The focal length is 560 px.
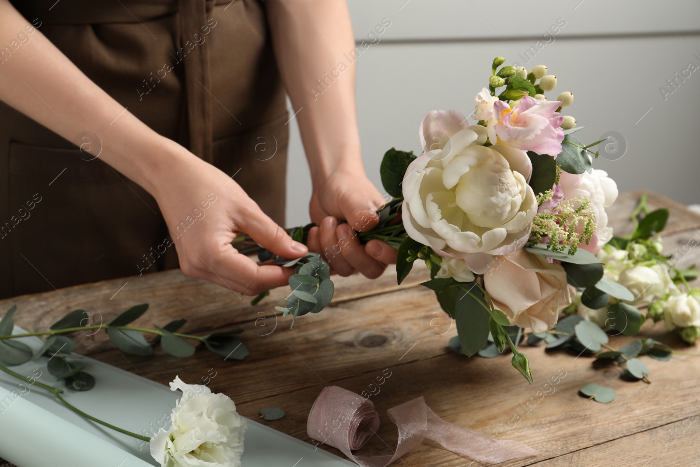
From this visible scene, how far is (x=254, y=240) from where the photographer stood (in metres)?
0.65

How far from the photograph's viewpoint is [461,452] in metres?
0.49

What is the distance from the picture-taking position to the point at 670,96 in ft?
7.68

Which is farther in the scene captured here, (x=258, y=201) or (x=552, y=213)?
(x=258, y=201)

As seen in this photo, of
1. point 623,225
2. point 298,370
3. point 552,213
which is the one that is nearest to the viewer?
point 552,213

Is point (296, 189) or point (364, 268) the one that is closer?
point (364, 268)

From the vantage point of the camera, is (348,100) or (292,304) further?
(348,100)

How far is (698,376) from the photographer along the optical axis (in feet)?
2.01

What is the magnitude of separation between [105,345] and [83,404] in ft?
0.38

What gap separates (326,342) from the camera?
67 centimetres

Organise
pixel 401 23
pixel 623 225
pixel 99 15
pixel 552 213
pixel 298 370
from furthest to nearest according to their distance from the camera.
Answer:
pixel 401 23 > pixel 623 225 > pixel 99 15 > pixel 298 370 > pixel 552 213

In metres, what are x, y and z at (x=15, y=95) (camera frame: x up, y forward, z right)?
(0.16, 0.65, -0.39)

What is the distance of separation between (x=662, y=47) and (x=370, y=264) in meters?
2.16

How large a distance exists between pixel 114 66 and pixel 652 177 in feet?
7.52

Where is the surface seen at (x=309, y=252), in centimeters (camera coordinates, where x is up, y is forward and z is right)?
(-2, 69, -5)

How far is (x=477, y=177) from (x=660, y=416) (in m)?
0.32

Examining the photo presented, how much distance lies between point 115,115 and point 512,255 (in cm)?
45

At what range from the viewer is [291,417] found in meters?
0.54

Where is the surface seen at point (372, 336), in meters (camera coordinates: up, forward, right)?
(-0.13, 0.68, 0.03)

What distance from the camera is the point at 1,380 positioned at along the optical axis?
56 centimetres

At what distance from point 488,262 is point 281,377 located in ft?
0.88

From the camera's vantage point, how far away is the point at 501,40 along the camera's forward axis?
199 cm

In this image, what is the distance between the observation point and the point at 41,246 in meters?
0.88
